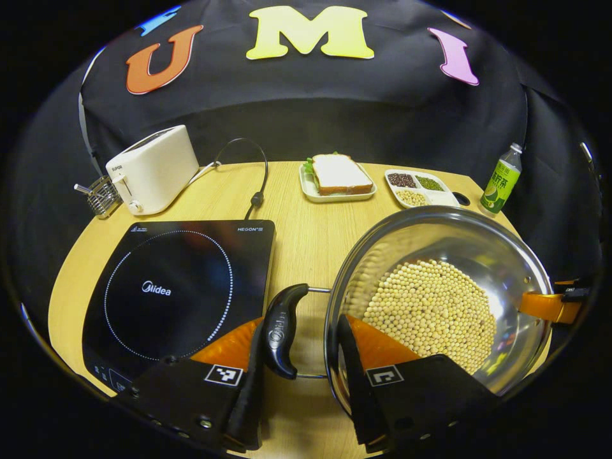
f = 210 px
Is the pot at column 440, row 306 in excess of 9 cm from the lens? Reply YES or NO. YES
Where in the image can you see the induction cooktop? column 173, row 287
Can the camera see the toaster right now? Reply YES or NO. YES
Estimate the camera's range to the point at column 456, row 310. About 17 cm.
